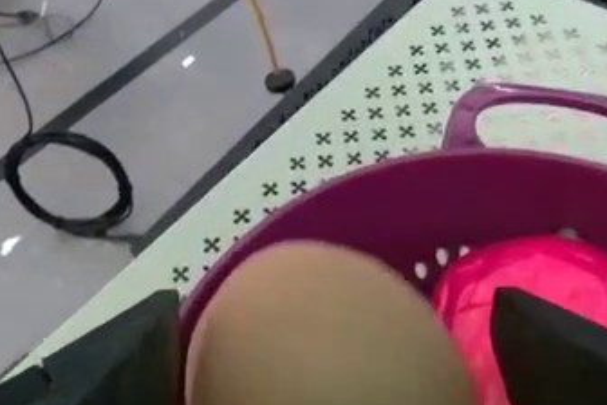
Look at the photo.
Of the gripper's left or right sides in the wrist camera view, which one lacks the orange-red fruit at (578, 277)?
left
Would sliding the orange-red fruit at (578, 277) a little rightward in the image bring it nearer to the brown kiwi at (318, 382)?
no
